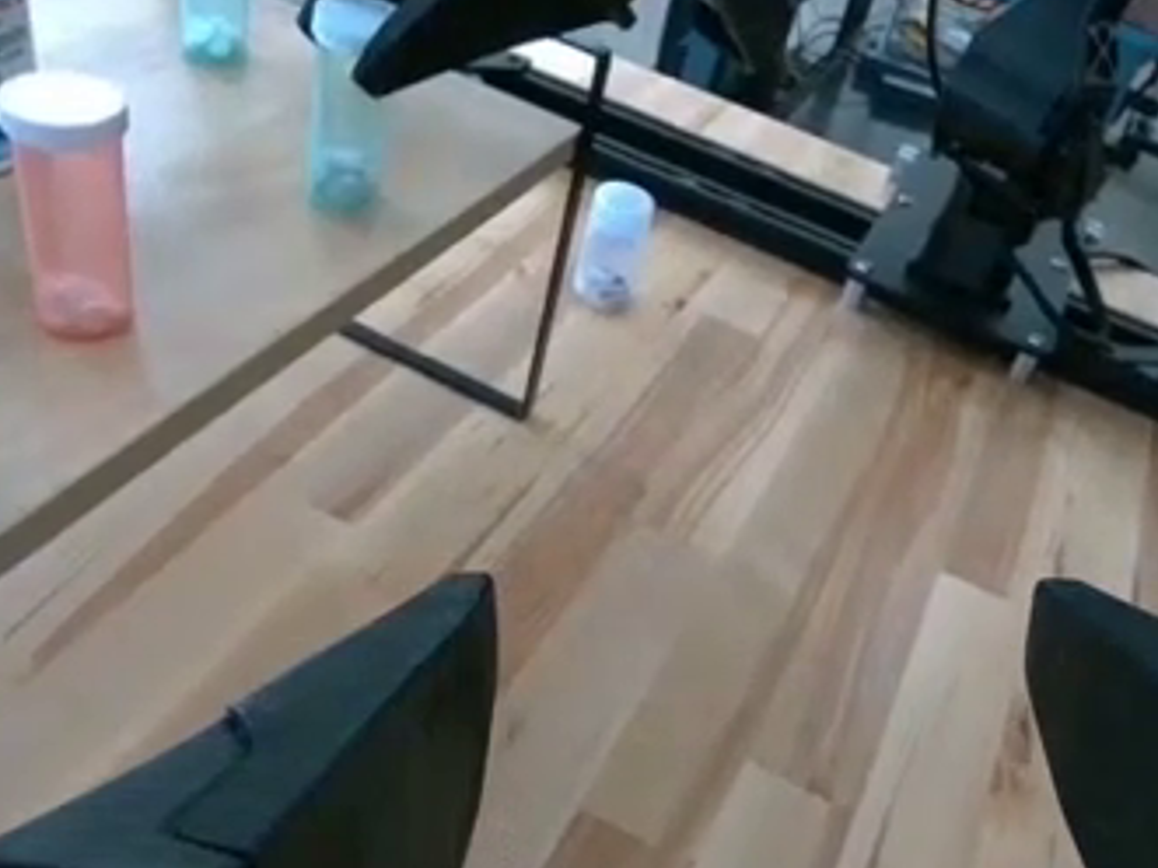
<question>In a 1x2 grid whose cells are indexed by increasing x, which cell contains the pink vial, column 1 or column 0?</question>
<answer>column 0</answer>
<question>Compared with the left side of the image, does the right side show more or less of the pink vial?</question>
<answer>less</answer>
